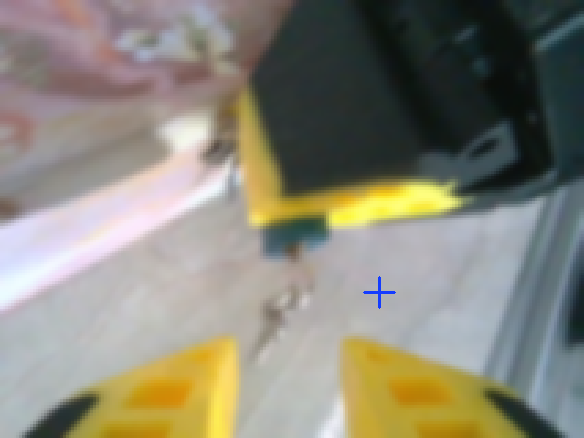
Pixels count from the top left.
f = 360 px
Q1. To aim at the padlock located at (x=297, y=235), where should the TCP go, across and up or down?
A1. Right by 0.00 meters, up by 0.02 meters.

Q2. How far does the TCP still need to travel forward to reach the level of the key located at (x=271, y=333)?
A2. ~0.06 meters.

